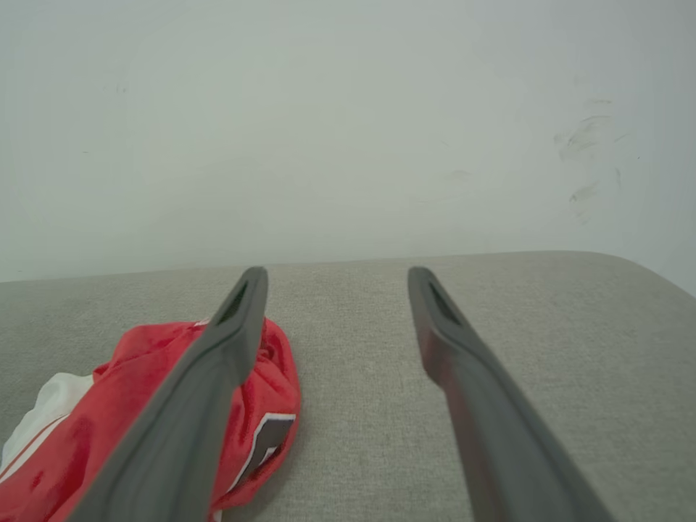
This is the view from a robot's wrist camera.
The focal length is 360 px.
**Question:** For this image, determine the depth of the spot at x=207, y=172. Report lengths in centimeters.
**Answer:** 61.3 centimeters

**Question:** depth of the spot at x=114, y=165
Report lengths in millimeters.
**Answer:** 614 millimeters

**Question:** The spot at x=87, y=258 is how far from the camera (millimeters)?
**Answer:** 700 millimeters

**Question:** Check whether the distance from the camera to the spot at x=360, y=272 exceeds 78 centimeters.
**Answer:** no

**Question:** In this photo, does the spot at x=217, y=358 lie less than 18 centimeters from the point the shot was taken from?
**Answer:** yes

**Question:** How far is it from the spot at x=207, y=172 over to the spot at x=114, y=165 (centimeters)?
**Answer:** 17.7 centimeters

